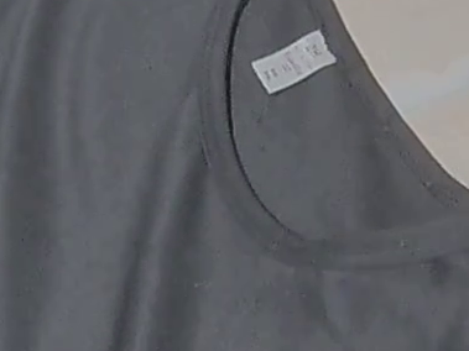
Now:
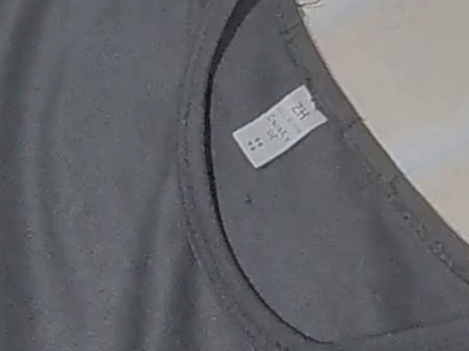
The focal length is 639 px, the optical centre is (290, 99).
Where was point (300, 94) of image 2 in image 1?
[314, 37]
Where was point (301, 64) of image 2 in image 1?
[318, 13]
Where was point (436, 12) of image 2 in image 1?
out of view
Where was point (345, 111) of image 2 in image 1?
[352, 55]
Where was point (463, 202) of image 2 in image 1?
[445, 137]
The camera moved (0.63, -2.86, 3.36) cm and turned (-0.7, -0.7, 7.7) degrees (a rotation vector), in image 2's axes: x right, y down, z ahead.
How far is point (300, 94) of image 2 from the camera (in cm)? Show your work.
In image 1: (314, 37)
Lens distortion: small
Corrected for the turn = (314, 37) rotated by (0.7, 0.7, -7.7) degrees = (313, 26)
Shift in y = 26 - 94 = -68 px
Pixels from centre = 26 - 99 = -73 px
Depth = (focal length · move down - pixels from centre · move ahead) / shift = (639 · (-2.86) - (-73) · 3.36) / (-68) = (-1827.54 - (-245.28)) / (-68) = -1582.26 / (-68) = 23.3 cm
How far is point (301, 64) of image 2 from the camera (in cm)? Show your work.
In image 1: (318, 13)
Lens distortion: small
Corrected for the turn = (318, 13) rotated by (0.7, 0.7, -7.7) degrees = (314, 2)
Shift in y = 2 - 64 = -62 px
Pixels from centre = 2 - 99 = -97 px
Depth = (focal length · move down - pixels from centre · move ahead) / shift = (639 · (-2.86) - (-97) · 3.36) / (-62) = (-1827.54 - (-325.92)) / (-62) = -1501.62 / (-62) = 24.2 cm
